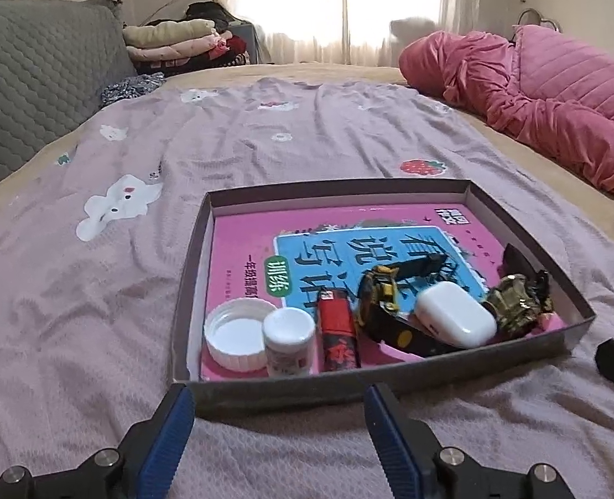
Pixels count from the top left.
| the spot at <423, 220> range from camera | 343 mm. |
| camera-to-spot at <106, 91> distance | 1107 mm. |
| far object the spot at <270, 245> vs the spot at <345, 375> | The spot at <270, 245>. |
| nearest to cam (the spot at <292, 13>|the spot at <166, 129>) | The spot at <166, 129>. |
